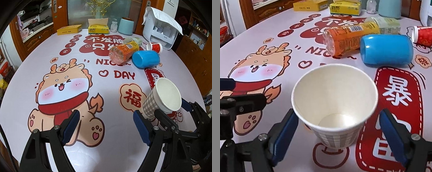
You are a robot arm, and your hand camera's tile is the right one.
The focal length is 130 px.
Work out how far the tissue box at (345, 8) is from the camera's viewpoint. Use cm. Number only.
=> 49.1
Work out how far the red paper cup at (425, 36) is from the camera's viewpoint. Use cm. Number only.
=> 27.3
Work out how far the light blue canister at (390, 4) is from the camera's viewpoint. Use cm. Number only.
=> 43.1
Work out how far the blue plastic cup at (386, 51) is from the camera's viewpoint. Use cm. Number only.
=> 22.1
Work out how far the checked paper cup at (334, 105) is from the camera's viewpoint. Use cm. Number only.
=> 15.8
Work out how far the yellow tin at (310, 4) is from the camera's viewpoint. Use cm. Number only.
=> 59.1
